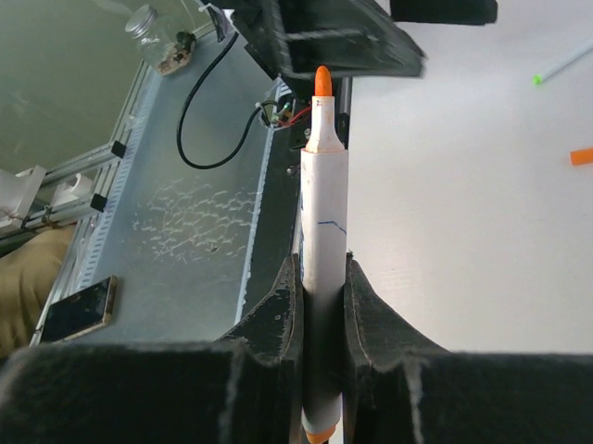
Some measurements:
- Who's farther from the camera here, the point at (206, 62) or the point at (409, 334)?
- The point at (206, 62)
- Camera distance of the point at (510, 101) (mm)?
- Around 394 mm
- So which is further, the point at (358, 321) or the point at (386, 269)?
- The point at (386, 269)
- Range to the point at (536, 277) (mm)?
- Around 313 mm
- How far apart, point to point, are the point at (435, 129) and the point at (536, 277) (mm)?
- Around 195 mm
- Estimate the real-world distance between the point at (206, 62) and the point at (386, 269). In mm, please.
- Around 612 mm
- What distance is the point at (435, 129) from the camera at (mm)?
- Around 431 mm
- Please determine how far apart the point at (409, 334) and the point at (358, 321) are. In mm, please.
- Around 12 mm
